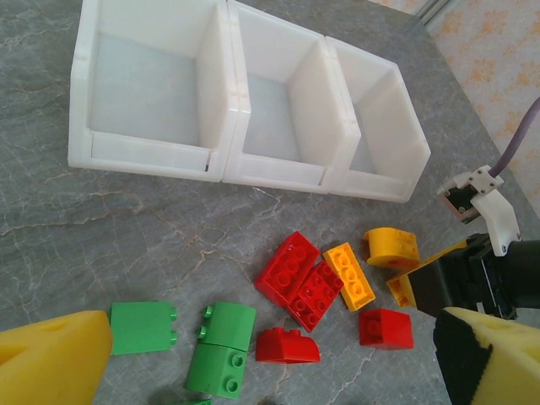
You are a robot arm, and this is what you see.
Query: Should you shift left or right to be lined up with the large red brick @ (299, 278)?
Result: Right.
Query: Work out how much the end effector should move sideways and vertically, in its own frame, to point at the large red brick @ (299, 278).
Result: 2.7 cm right / 12.0 cm down.
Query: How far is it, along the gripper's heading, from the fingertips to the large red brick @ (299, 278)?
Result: About 17.1 cm.
